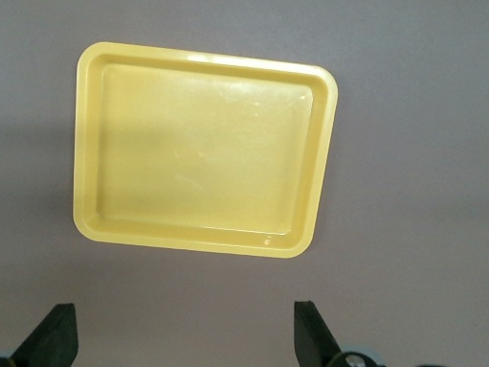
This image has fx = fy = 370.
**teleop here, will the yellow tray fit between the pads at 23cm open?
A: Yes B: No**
B: No

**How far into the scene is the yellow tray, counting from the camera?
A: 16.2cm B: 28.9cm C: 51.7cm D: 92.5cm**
C: 51.7cm

